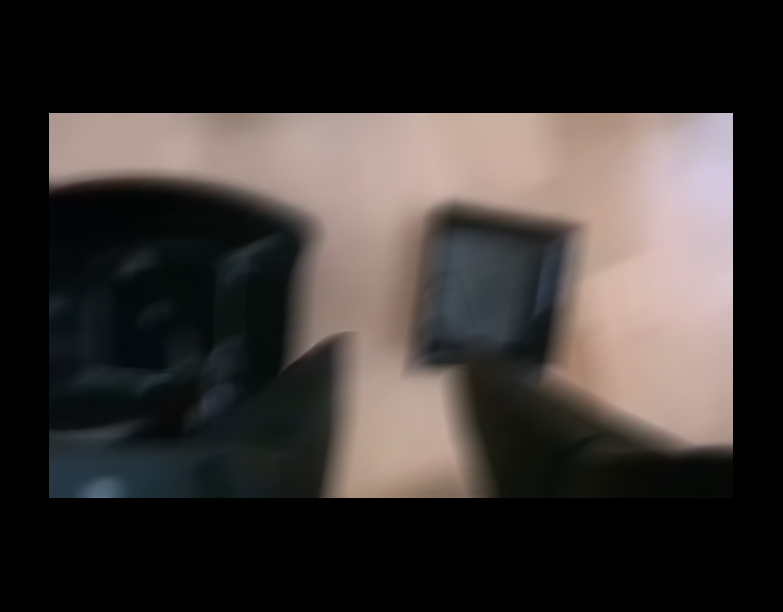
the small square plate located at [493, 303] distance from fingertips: 9 cm
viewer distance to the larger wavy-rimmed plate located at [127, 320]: 14 cm
